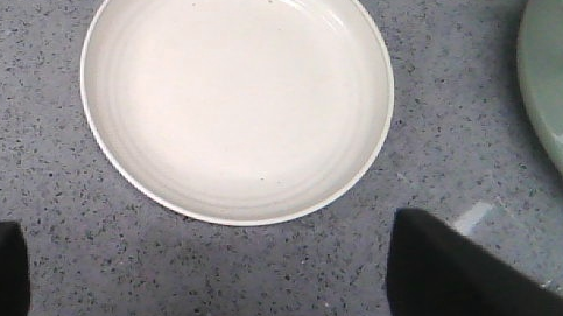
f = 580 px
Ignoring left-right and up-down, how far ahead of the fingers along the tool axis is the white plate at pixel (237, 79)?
25.6 centimetres.
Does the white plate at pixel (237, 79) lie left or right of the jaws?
right
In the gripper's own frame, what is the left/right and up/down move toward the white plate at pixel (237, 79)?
Right: 2.4 centimetres, then down: 4.9 centimetres.
